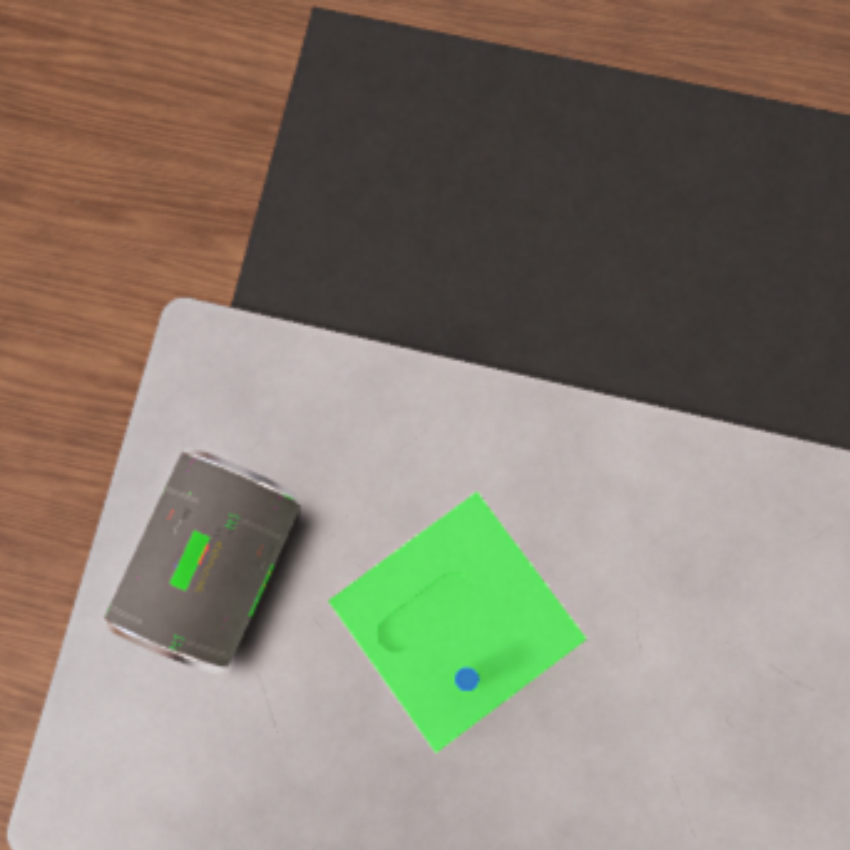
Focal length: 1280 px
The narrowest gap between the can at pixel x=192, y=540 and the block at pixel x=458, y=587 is 36 millimeters.
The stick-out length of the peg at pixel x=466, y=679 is 14 millimeters.
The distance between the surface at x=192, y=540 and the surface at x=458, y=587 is 153 millimeters.
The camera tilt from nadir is 12°.
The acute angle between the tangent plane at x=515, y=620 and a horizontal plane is 0°.
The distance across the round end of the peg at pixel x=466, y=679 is 13 millimeters.
